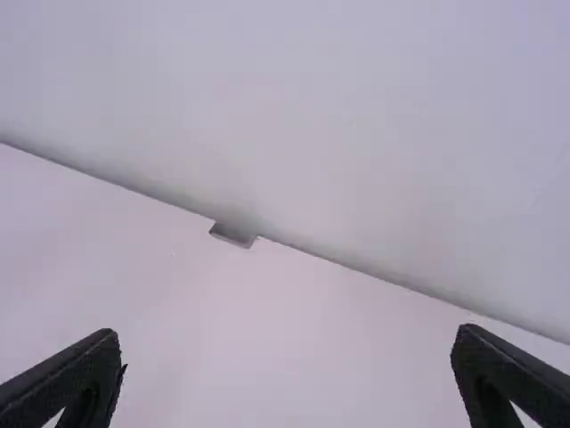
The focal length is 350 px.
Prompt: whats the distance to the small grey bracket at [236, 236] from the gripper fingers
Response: 42.0 centimeters from the fingertips.

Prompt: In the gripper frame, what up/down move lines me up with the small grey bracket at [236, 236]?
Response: Move the gripper 17.3 centimeters down.

